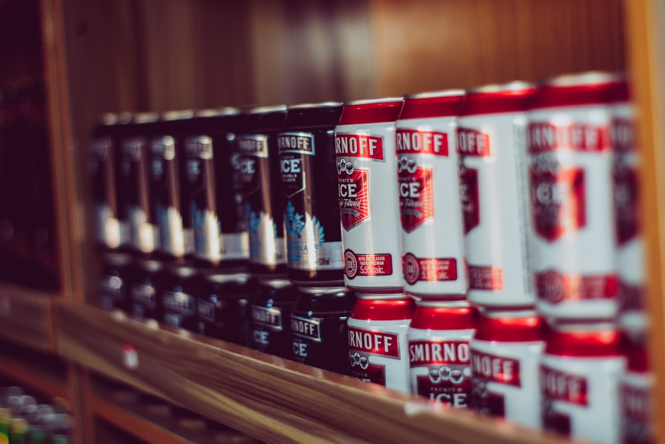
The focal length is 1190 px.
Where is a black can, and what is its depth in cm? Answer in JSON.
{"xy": [310, 195], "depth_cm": 77.8}
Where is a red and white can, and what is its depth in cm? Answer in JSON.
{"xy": [628, 212], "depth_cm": 57.0}
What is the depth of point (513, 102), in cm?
62.7
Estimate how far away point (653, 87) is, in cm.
53.2
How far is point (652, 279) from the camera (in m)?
0.54
